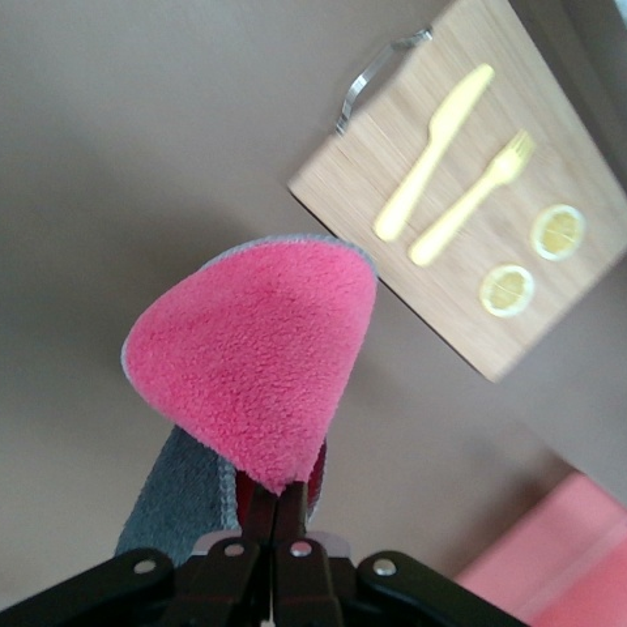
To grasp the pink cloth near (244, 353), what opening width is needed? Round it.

8 cm

